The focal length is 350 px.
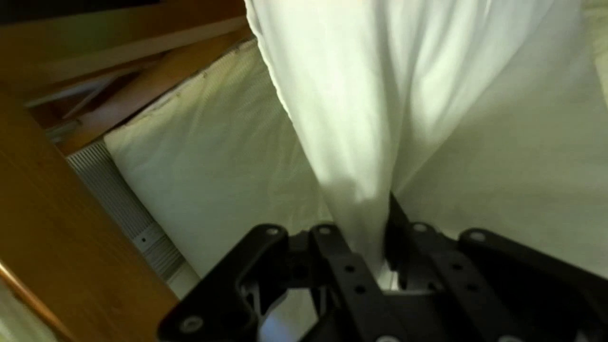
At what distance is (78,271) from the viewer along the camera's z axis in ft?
1.027

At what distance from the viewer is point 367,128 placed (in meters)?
0.150

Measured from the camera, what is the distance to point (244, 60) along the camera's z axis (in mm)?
911

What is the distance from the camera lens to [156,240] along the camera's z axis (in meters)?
1.456

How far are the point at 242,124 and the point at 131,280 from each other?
0.718 metres

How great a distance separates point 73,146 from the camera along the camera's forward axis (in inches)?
51.08

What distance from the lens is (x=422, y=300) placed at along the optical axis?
9.4 centimetres

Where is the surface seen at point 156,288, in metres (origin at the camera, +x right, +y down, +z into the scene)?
(-0.156, 0.121, 0.365)

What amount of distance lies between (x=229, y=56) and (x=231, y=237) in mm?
667

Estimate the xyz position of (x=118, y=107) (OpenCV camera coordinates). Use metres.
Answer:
(-0.585, -0.206, 1.097)

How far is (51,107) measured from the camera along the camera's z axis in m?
1.009

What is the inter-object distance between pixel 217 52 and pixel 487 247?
0.880m

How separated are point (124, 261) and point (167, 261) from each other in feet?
4.001

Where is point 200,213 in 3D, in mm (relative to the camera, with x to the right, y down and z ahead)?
(-390, 155, 1302)

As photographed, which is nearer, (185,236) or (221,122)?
(221,122)

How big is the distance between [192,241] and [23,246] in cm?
117.0

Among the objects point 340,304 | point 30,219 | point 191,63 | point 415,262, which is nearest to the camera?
point 340,304

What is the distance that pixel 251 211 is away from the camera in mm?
1186

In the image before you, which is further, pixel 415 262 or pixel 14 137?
pixel 14 137

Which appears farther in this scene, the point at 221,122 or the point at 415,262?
the point at 221,122

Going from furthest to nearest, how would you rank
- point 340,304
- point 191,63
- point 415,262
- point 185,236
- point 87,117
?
1. point 185,236
2. point 87,117
3. point 191,63
4. point 415,262
5. point 340,304

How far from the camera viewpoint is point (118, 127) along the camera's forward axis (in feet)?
4.216
